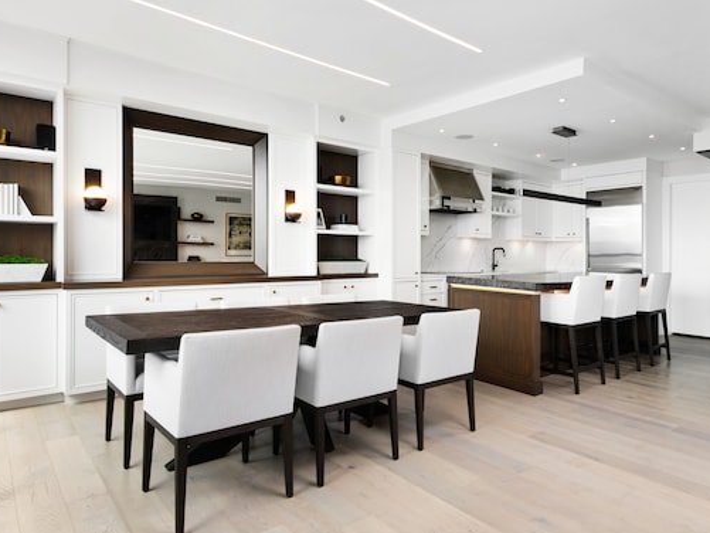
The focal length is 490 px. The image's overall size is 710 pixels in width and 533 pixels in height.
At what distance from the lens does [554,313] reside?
409 cm

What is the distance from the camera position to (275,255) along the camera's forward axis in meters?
5.03

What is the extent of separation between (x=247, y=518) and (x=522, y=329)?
8.83ft

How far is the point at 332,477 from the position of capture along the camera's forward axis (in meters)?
2.46

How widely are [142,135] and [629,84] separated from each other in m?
4.26

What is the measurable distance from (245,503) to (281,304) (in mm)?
1664

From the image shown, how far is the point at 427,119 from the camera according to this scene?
205 inches

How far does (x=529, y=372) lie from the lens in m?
3.88

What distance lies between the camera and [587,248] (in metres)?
7.47

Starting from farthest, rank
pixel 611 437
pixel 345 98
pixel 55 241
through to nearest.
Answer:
pixel 345 98 → pixel 55 241 → pixel 611 437

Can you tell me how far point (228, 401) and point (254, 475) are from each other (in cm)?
64

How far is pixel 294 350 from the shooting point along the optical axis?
2210 mm

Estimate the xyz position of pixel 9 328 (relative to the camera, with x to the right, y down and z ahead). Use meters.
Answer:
(-2.44, 0.44, 3.67)

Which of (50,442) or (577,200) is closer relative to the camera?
(50,442)

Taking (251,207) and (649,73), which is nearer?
(649,73)

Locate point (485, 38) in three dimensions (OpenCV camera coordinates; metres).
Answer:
(0.93, -1.62, 3.51)

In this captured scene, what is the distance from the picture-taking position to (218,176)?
195 inches

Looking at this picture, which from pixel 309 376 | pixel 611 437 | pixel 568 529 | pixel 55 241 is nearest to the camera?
pixel 568 529

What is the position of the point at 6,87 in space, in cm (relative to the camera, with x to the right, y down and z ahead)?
(-251, -129, 380)

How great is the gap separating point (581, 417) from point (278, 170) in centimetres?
357

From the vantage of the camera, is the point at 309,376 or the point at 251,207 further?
the point at 251,207

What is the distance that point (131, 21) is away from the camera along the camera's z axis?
3507 mm

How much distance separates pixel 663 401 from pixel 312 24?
12.4 ft
